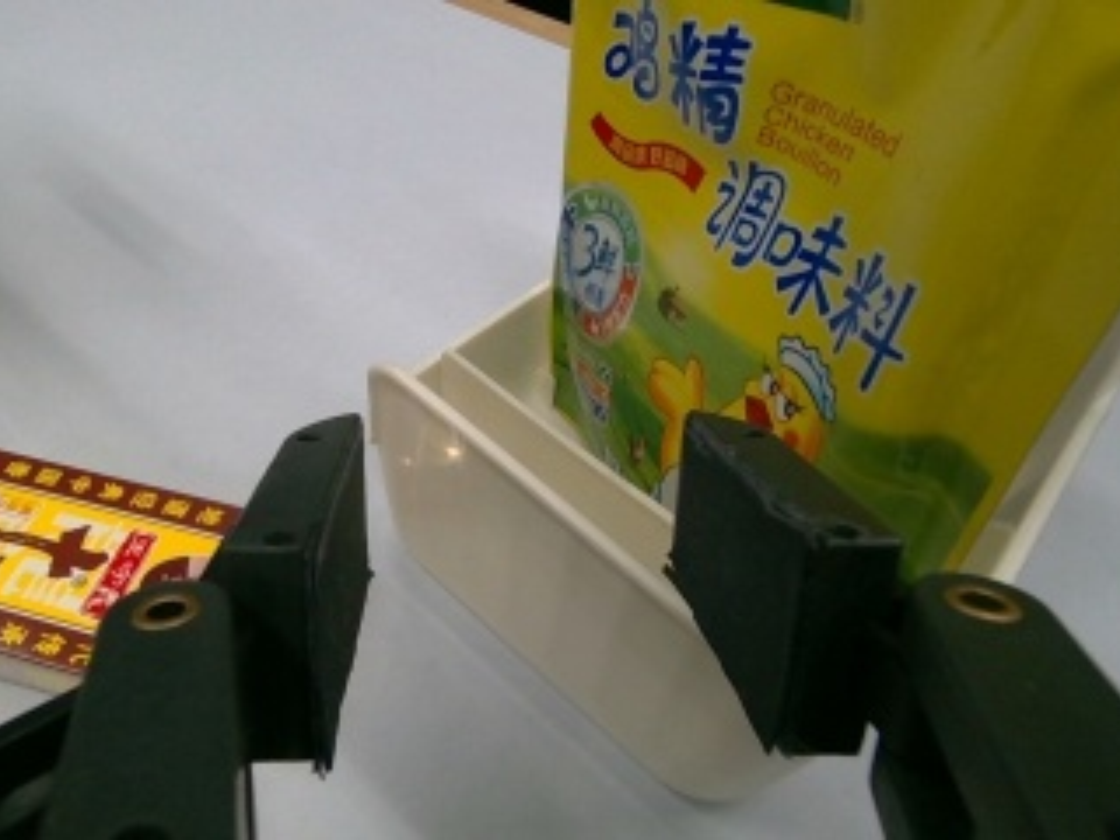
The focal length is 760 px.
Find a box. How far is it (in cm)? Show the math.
Location: (33, 554)
Opposite edges: (5, 681), (58, 467)
Size in the image = √((58 − 5)² + (681 − 467)²) = 220 px
Actual size ≈ 6.3 cm
Distance = focal length × actual size / size in the image = 760 × 6.3 / 220 = 21.8 cm
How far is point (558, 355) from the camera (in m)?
0.260
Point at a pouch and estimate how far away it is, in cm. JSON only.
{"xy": [834, 246], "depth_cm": 12.9}
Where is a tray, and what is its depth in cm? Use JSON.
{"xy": [540, 579], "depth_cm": 16.9}
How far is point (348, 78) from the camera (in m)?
0.465
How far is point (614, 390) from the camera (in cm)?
20.9
